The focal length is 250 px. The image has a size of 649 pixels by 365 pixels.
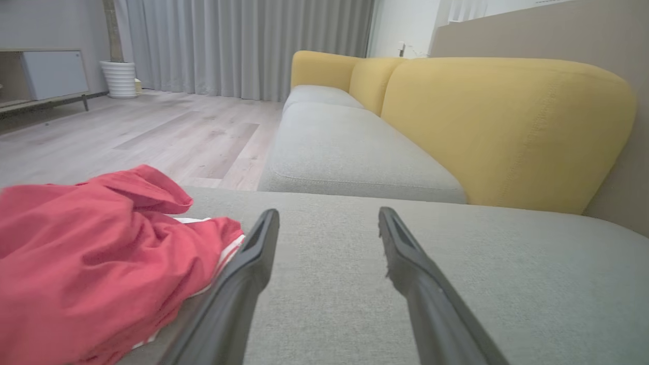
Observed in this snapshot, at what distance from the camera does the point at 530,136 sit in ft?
1.886

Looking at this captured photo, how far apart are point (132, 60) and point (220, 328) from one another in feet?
14.033

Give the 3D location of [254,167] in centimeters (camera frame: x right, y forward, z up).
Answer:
(-40.0, 145.3, 8.3)

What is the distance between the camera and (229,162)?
148.1cm

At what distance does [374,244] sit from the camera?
0.327m

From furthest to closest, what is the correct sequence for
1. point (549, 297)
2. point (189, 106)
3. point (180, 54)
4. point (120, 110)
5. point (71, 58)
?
point (180, 54)
point (189, 106)
point (120, 110)
point (71, 58)
point (549, 297)

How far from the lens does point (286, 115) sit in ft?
4.152

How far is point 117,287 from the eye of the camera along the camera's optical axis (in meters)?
0.160

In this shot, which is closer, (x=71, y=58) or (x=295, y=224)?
(x=295, y=224)

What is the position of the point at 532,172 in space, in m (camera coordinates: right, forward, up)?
(0.504, 0.596, 0.025)

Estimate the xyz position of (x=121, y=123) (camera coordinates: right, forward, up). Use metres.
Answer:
(-1.555, 1.929, 0.452)

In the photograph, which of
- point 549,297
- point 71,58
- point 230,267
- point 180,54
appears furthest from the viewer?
point 180,54

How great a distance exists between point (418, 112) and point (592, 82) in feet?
2.035

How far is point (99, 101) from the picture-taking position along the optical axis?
2532 millimetres

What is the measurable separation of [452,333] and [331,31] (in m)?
3.855

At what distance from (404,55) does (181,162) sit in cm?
189.5

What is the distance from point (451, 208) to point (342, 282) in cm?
30.6

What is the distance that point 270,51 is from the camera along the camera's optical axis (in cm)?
338.8

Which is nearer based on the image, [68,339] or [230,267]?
[230,267]

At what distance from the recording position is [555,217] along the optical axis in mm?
494

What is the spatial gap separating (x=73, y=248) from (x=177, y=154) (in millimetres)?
1527

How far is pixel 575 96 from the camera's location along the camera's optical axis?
530mm

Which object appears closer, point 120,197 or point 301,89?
point 120,197
